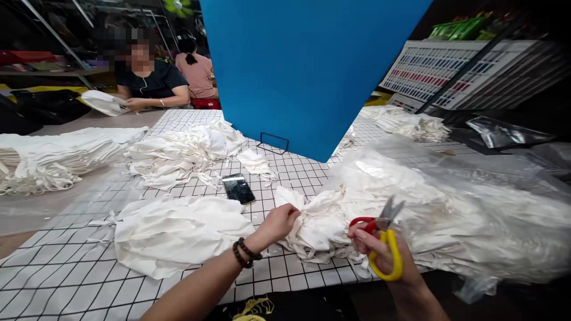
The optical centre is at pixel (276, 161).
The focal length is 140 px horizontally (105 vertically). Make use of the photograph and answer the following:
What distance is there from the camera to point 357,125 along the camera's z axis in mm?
973

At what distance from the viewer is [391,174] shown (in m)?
0.444

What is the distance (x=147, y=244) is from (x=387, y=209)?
0.511 meters

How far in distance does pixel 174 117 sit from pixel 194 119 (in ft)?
0.405

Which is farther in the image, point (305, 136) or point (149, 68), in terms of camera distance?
point (149, 68)

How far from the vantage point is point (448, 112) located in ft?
3.770

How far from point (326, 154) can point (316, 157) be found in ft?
0.160

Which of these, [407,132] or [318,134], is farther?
[407,132]

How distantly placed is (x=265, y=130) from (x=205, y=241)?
568 mm

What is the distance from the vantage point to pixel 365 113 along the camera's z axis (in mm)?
1092

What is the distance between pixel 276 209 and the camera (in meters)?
0.338

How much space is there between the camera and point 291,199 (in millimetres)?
453

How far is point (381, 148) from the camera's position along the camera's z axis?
28.03 inches

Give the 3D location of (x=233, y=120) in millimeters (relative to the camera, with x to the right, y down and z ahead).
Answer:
(-220, -275, 715)

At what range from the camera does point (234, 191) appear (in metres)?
0.478

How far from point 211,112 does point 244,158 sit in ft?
2.189

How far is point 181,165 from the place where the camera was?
533 mm

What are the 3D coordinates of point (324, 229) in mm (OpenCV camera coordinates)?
(120, 228, 353)

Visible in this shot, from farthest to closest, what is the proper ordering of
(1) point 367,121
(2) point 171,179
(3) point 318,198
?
(1) point 367,121, (2) point 171,179, (3) point 318,198

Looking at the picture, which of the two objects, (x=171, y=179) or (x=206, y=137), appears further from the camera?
(x=206, y=137)

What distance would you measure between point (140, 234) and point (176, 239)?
90 millimetres

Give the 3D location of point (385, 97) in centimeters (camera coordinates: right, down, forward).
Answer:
(119.1, -93.5, 153.0)

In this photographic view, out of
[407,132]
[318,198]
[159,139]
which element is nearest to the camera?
[318,198]
